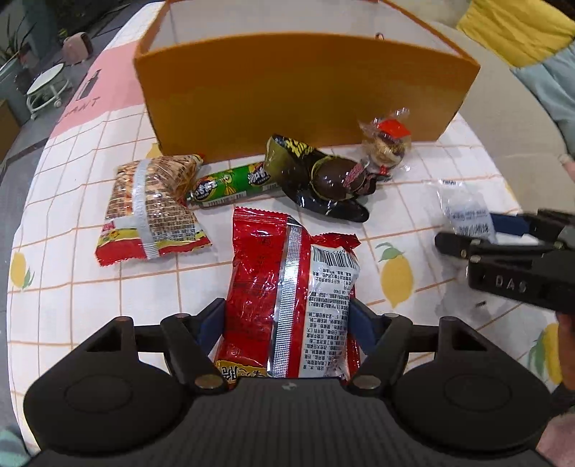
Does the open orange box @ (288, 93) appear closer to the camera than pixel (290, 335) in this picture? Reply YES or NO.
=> NO
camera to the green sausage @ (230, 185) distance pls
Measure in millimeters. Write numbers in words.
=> one hundred ninety-two millimetres
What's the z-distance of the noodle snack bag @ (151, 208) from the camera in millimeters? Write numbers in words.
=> one hundred forty-eight millimetres
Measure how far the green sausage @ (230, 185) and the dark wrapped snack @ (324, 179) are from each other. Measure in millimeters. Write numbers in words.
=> sixty-eight millimetres
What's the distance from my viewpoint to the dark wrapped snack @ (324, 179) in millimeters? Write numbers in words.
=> one hundred ninety millimetres
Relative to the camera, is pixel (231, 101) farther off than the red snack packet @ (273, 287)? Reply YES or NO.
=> YES
